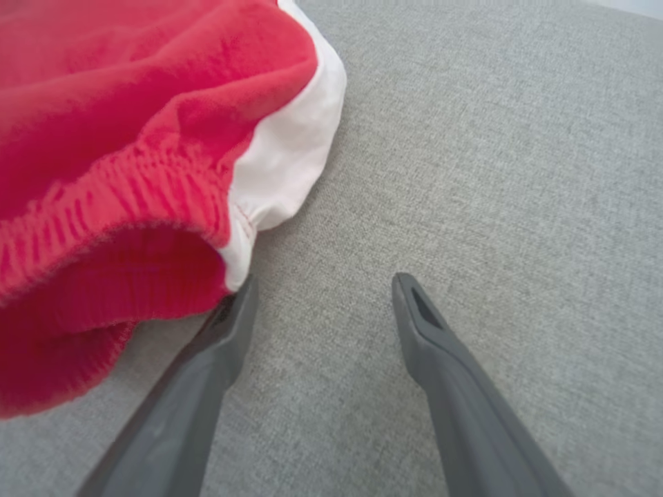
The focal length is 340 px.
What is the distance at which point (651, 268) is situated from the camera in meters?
0.100

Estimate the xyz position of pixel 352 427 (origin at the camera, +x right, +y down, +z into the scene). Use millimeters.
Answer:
(5, 47, 89)

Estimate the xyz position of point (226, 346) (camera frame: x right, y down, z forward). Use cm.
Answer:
(-2.4, 2.3, 7.9)

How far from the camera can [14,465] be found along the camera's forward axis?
0.099m

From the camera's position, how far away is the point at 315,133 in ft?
0.353

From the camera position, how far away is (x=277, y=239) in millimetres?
117

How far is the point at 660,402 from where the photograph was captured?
8.4 cm

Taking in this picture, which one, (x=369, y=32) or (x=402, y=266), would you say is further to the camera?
(x=369, y=32)

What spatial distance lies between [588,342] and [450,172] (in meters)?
0.069

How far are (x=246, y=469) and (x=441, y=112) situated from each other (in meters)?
0.143

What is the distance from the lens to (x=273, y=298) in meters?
0.107

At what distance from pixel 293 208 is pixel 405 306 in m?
0.045

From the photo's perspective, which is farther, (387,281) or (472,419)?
(387,281)

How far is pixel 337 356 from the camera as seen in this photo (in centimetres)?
9.8

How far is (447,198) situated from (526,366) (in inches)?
2.29

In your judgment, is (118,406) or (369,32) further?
(369,32)

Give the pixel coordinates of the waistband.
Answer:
(67, 213)

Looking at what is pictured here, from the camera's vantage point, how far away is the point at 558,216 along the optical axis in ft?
0.366
